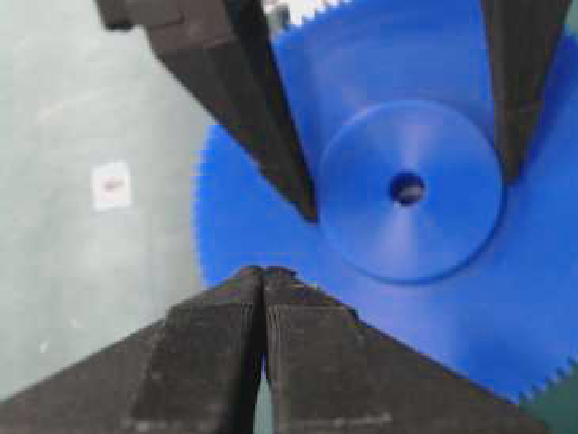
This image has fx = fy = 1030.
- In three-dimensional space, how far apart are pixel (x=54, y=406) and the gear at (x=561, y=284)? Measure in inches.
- 7.0 inches
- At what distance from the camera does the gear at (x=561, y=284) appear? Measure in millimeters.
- 251 millimeters
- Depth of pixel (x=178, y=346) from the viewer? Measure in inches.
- 4.5 inches
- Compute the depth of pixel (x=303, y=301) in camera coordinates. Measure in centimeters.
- 12.8 centimeters
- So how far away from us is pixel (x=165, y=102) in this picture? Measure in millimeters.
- 522 millimeters
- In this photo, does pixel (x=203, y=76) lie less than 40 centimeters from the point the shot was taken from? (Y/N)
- Y
